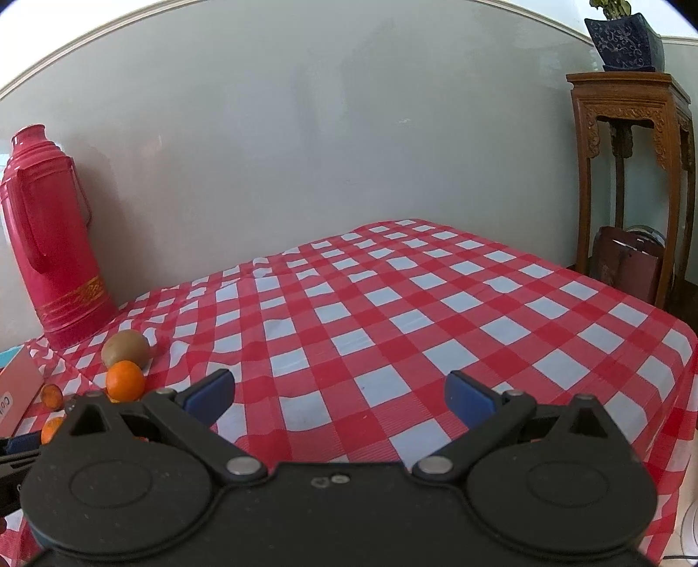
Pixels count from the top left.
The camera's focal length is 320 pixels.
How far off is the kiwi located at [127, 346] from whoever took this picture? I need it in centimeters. ~27.1cm
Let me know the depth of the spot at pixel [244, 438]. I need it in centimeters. ~17.7cm
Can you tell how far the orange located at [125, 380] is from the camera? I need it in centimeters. ~23.0cm
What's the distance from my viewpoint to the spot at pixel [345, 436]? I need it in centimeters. ~18.1cm
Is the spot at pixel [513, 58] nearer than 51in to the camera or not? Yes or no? yes
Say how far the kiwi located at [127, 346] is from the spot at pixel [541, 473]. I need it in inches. ~13.3in
